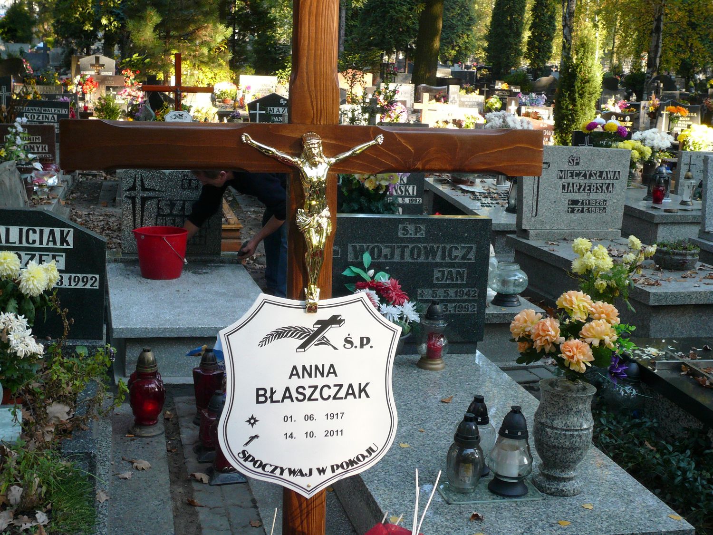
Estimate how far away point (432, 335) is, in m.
4.336
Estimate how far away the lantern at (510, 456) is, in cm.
274.8
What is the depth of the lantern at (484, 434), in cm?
327.0
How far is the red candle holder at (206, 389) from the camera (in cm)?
424.9
